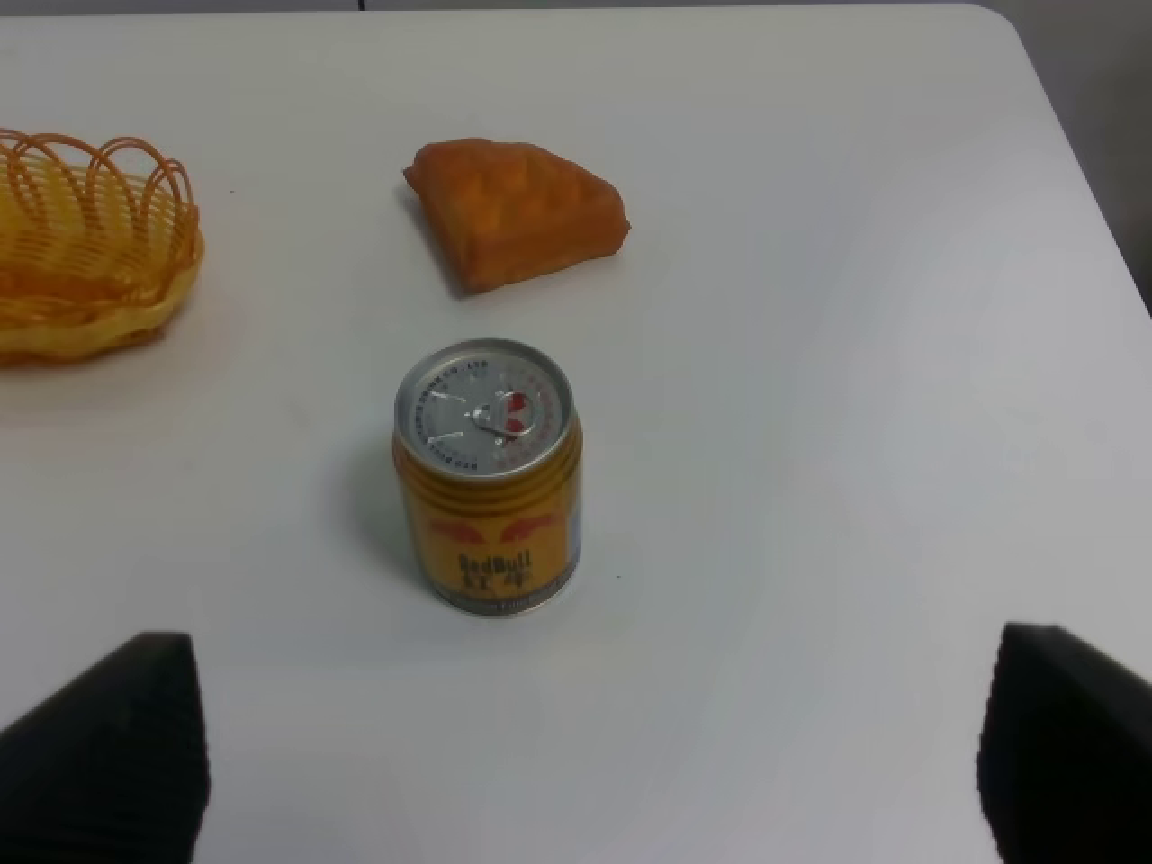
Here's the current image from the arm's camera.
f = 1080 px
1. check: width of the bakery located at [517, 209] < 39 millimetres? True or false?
False
